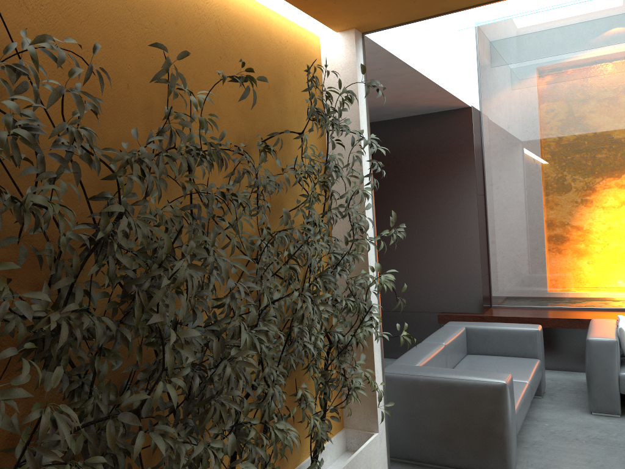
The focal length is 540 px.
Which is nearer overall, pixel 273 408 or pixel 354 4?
pixel 273 408

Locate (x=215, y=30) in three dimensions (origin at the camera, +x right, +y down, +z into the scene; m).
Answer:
(-0.47, -0.98, 2.61)

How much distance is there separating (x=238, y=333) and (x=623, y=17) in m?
6.01

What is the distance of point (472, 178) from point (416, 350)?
2576 millimetres

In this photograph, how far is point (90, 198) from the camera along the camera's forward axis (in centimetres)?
172

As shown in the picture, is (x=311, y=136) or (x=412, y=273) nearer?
(x=311, y=136)

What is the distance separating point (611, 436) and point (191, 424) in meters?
3.62

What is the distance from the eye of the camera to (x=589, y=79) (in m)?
6.05

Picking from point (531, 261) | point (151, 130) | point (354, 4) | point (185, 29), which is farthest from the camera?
point (531, 261)

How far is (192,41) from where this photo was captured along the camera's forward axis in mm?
2466

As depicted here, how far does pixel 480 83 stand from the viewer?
6613 mm

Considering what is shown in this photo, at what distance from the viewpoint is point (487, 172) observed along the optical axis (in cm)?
663

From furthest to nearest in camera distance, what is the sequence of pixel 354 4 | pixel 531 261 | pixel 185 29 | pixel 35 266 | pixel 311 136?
pixel 531 261 > pixel 311 136 > pixel 354 4 > pixel 185 29 > pixel 35 266

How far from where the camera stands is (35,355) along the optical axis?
5.08 ft

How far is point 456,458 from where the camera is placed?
372 cm

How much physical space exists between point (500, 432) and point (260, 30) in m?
2.92

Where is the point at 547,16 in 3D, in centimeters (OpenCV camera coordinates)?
(270, -250, 622)

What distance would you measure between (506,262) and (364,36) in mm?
3944

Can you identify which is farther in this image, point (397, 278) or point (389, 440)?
point (397, 278)

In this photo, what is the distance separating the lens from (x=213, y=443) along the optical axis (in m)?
1.77

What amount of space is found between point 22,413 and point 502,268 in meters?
5.87

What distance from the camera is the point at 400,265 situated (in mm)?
6737

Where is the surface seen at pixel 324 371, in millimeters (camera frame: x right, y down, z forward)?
(65, 745, 2942)
